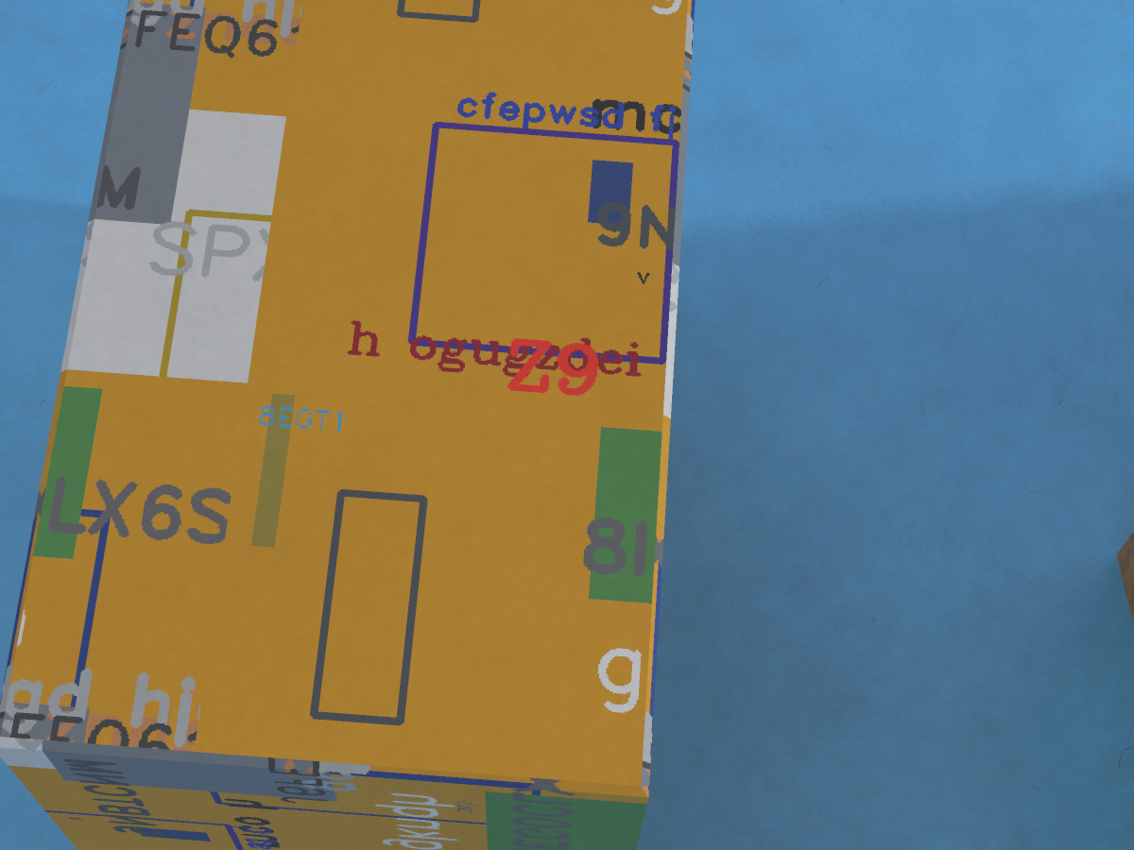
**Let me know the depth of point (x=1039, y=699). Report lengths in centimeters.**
Approximately 42.1 cm

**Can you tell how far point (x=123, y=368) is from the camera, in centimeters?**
Approximately 21.4 cm

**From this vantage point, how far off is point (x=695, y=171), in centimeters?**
Approximately 46.6 cm

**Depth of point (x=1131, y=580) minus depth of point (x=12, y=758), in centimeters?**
Approximately 22.3 cm

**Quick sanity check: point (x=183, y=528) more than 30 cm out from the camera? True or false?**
False

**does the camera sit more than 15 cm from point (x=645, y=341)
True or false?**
True

